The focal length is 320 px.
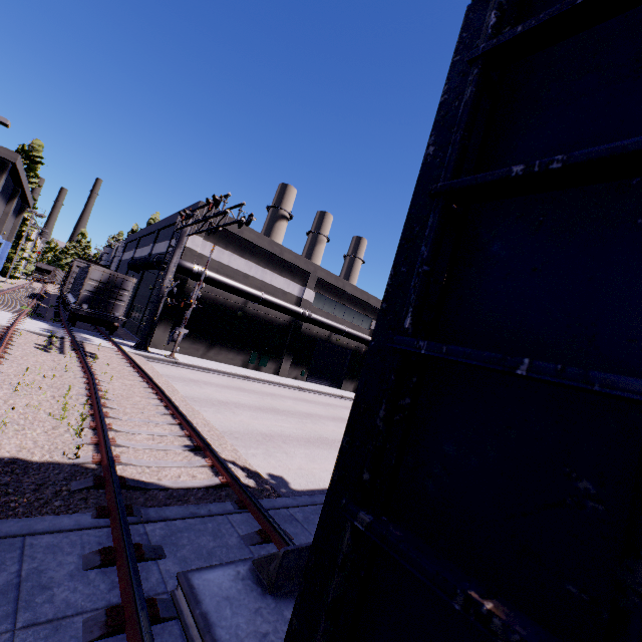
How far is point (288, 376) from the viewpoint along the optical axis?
30.0m

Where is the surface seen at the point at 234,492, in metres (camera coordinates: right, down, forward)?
(-1.66, 3.27, 6.13)

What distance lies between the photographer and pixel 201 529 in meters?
4.68

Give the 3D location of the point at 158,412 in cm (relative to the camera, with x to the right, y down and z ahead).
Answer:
(-483, 274, 958)

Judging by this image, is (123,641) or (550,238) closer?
(550,238)

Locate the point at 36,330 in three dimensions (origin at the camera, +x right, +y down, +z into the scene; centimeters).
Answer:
(-1395, 47, 1575)

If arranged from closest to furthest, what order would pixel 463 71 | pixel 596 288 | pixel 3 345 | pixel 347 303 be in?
pixel 596 288 < pixel 463 71 < pixel 3 345 < pixel 347 303

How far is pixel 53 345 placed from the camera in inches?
563

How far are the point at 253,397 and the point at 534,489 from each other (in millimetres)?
17115

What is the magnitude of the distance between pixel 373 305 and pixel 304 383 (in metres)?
12.4

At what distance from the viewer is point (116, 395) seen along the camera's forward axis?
10078mm

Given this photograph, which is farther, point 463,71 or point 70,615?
point 70,615

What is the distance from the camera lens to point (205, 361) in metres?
23.5

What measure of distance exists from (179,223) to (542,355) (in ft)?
73.1

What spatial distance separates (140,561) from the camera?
3756 millimetres

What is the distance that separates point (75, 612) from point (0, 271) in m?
56.0

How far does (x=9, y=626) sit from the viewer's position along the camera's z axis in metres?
2.69

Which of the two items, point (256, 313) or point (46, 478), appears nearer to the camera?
point (46, 478)

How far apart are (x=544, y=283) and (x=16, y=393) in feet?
35.0

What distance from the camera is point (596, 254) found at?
0.84 m

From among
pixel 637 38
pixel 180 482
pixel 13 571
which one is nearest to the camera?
pixel 637 38

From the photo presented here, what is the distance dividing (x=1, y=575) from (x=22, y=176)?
36.9 meters

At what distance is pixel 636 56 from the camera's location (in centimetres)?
91
